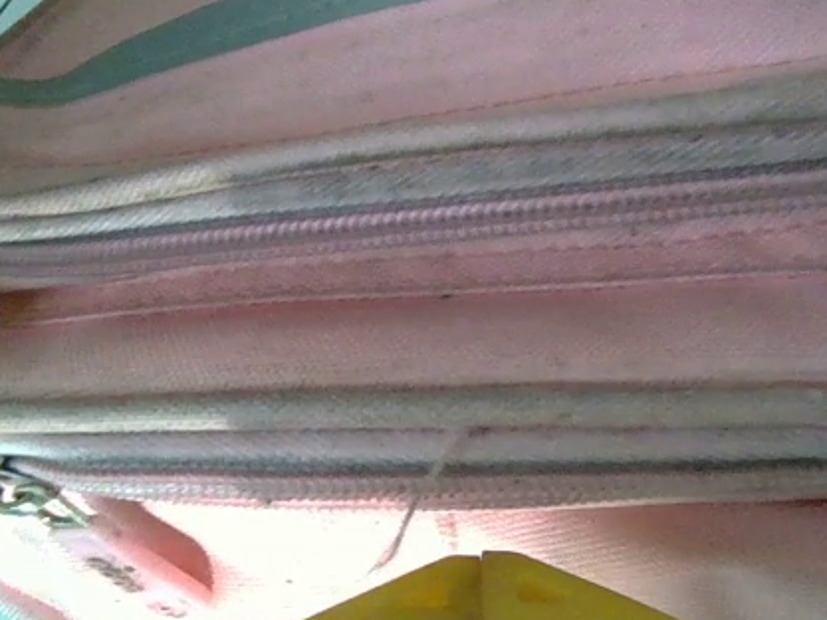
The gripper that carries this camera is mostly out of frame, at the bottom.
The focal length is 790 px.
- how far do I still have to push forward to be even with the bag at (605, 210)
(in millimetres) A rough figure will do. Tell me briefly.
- The bag: 31 millimeters.
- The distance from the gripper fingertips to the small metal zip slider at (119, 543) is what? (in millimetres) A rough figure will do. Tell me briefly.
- Distance is 59 millimeters.
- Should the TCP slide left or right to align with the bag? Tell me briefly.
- I'd say right.
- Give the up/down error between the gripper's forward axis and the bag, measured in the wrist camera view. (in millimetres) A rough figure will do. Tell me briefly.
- 38 millimeters up in the tool frame.
